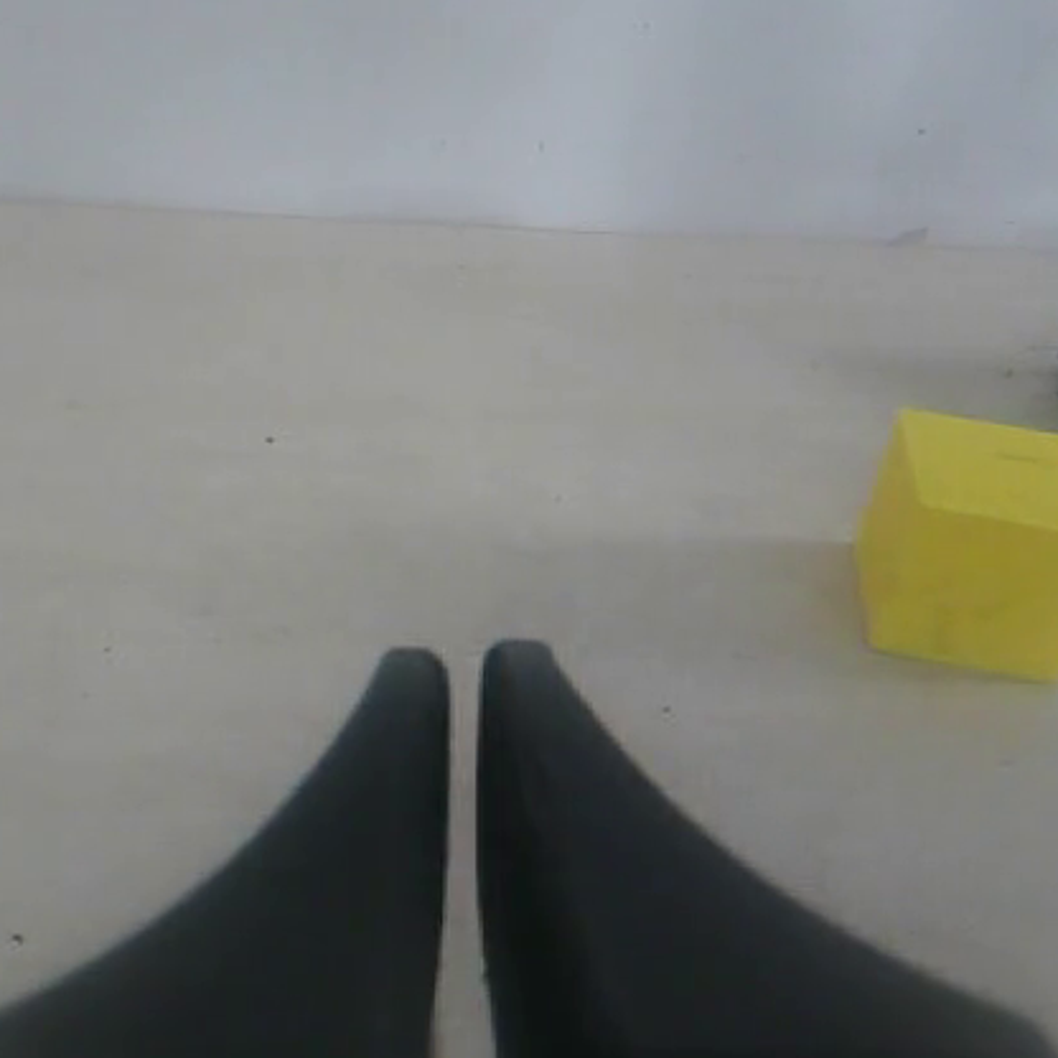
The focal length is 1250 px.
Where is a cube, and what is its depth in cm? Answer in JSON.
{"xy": [985, 545], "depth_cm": 38.9}
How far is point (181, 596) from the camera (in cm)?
40.1
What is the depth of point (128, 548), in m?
0.418
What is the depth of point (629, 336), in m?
0.597
